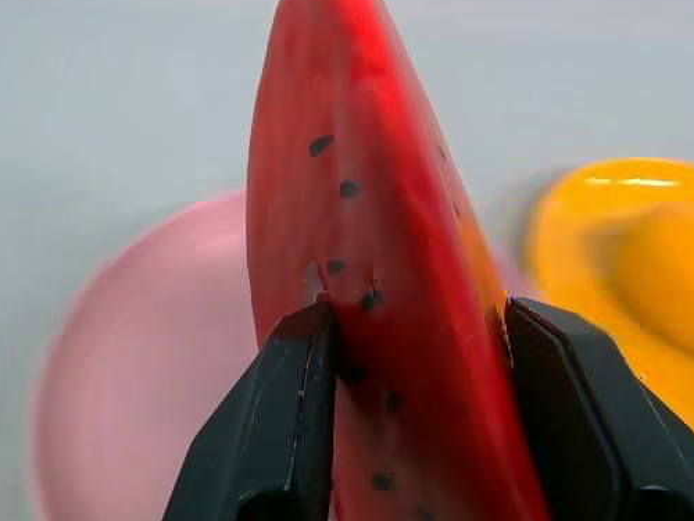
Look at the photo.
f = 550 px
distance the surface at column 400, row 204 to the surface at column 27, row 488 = 17 centimetres
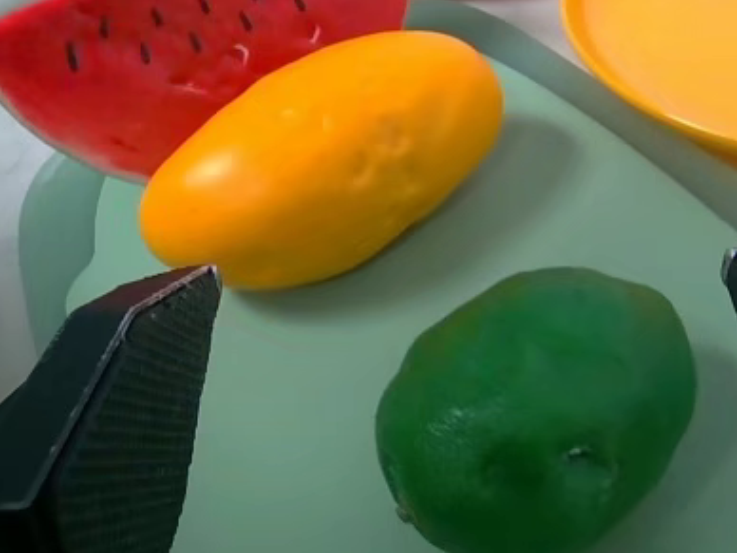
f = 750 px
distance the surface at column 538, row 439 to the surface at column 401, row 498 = 3 centimetres
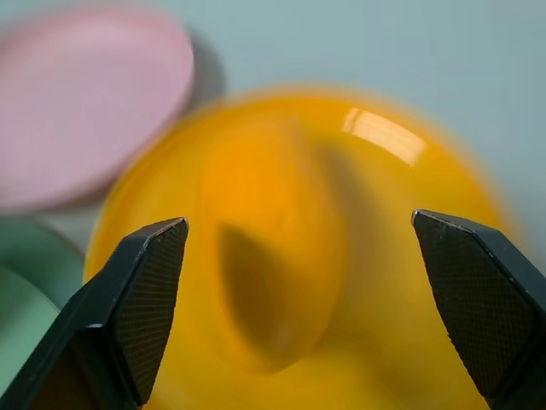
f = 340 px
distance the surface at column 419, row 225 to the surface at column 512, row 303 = 4 centimetres
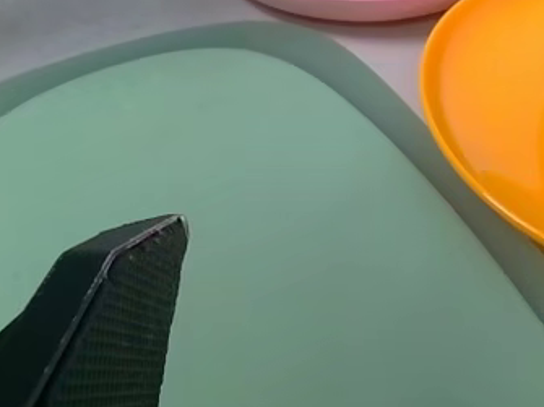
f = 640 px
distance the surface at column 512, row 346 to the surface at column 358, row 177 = 8 centimetres
